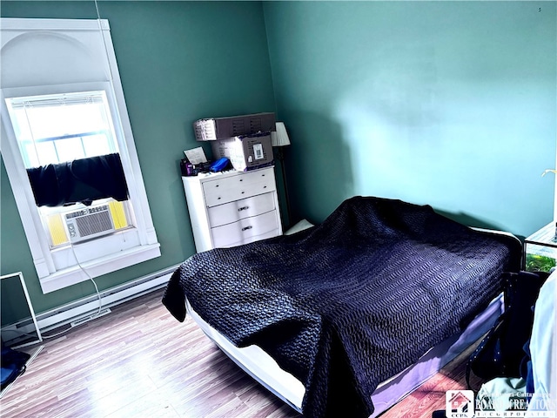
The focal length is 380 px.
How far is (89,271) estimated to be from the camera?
10.3 ft

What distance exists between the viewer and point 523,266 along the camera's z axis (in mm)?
2115

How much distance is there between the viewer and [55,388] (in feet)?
7.54

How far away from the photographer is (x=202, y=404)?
2.02 m

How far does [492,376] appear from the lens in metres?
1.83

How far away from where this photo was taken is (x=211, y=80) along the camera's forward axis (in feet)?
11.8

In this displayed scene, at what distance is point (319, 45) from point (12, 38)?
2.33 m

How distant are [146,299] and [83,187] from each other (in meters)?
1.08

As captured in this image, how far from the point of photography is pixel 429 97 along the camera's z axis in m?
2.73

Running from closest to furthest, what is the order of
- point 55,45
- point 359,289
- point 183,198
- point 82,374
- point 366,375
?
point 366,375
point 359,289
point 82,374
point 55,45
point 183,198

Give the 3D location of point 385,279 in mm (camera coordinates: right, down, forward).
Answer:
(574, 377, 2070)

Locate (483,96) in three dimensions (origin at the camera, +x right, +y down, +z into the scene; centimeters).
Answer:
(131, -72, 246)

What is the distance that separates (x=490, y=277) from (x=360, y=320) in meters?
0.94

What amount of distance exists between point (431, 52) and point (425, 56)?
48mm

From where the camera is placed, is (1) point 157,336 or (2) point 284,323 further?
(1) point 157,336

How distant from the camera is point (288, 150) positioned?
13.2 feet

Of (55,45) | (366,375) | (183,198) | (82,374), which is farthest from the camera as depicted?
(183,198)

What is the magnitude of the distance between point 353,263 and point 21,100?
2610 mm

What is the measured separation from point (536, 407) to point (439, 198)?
191 cm

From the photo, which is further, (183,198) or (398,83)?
(183,198)

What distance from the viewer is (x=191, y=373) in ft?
7.47

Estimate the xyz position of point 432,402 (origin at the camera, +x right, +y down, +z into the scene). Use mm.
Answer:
(738, 930, 1847)
